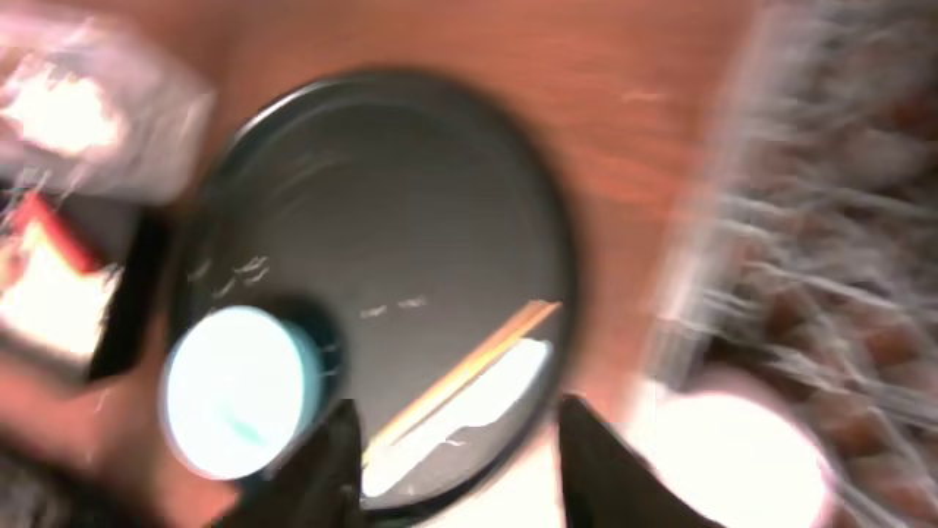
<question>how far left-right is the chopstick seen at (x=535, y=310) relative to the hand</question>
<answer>Roughly 48mm to the right for the chopstick seen at (x=535, y=310).</answer>
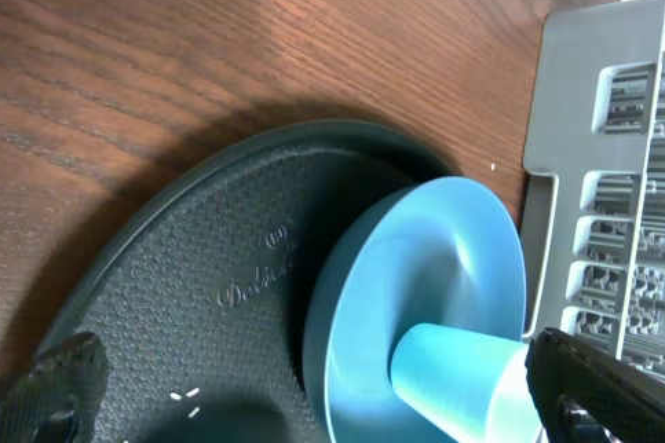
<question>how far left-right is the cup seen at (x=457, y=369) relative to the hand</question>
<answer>Roughly 85mm to the right for the cup seen at (x=457, y=369).</answer>
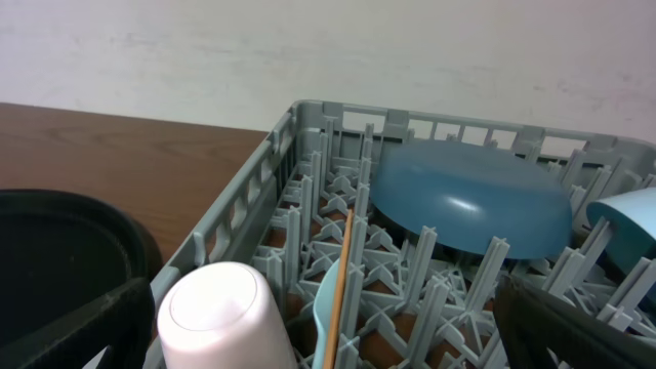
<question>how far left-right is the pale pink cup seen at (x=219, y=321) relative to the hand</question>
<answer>Roughly 50mm to the left for the pale pink cup seen at (x=219, y=321).</answer>
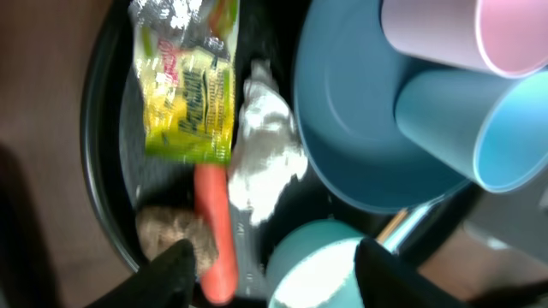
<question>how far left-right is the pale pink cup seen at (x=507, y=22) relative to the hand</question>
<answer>Roughly 128mm to the right for the pale pink cup seen at (x=507, y=22).</answer>
